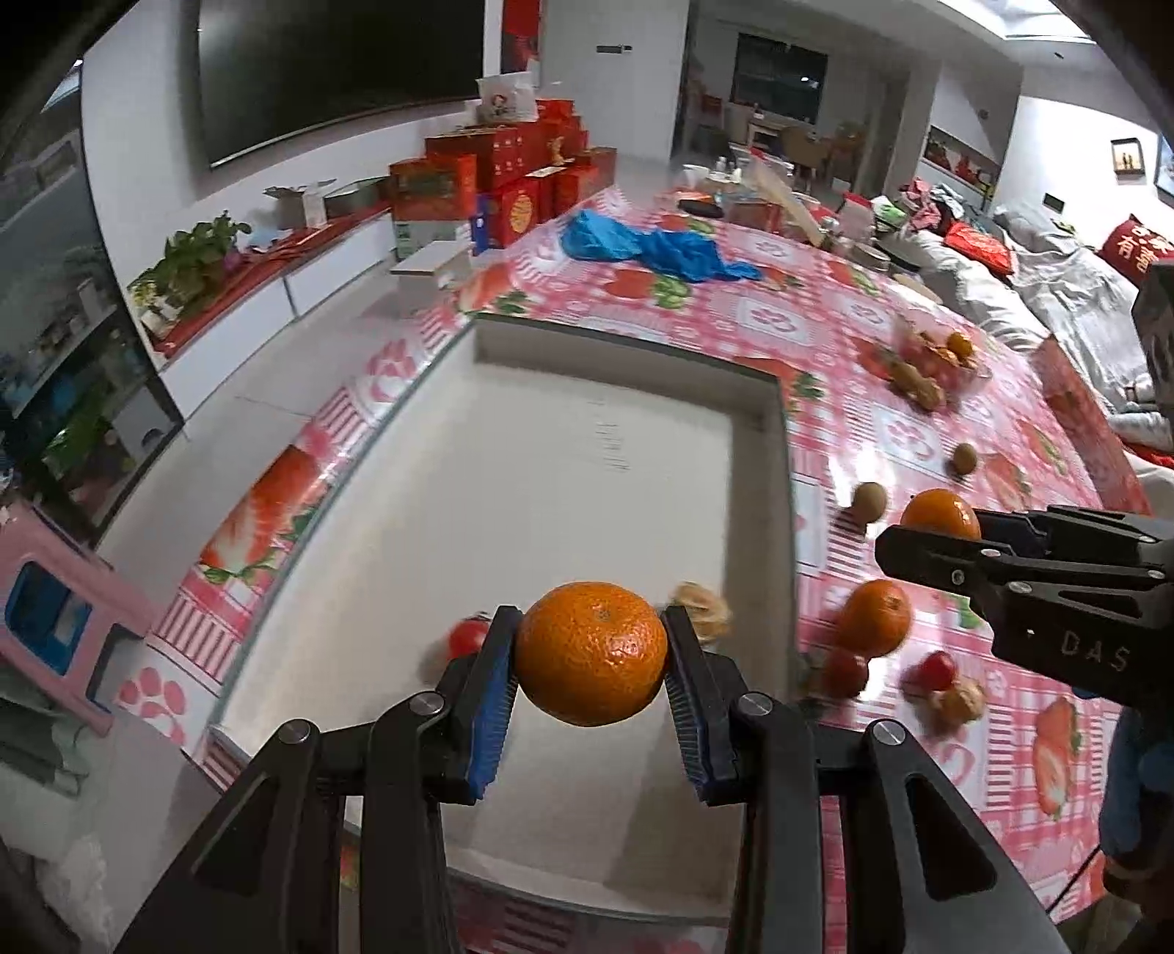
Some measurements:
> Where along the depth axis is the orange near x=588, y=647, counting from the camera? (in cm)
9.4 centimeters
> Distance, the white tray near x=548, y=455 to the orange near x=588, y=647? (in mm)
172 millimeters
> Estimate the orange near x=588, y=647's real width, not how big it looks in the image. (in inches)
1.4 inches
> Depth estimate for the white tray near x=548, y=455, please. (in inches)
10.0 inches
